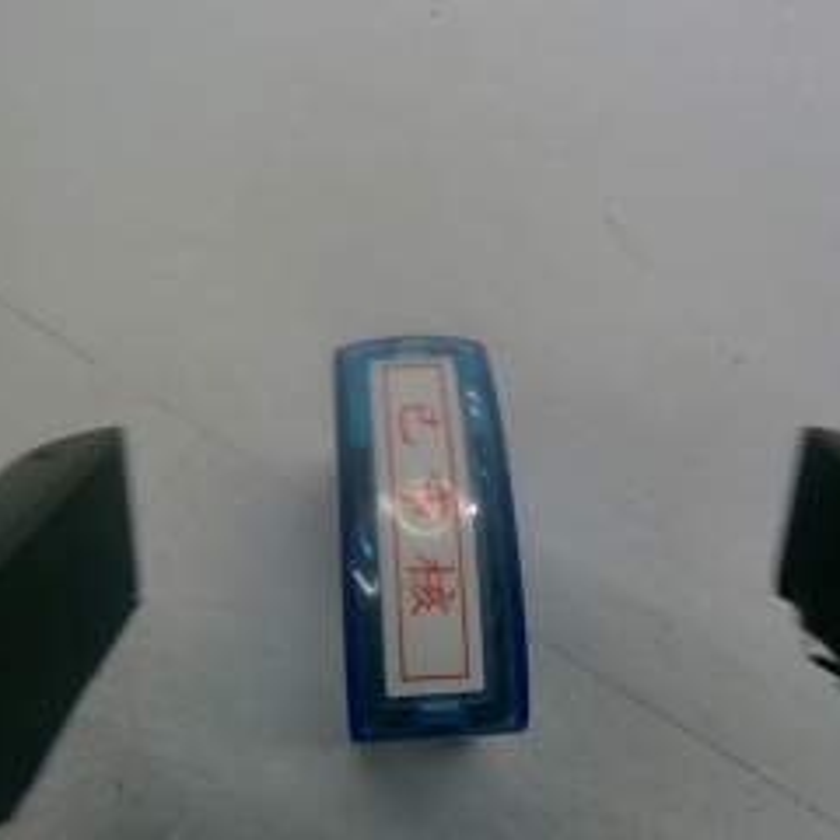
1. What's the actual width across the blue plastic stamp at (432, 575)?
19mm.
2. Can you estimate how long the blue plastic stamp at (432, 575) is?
45mm.
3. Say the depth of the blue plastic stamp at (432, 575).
80mm.
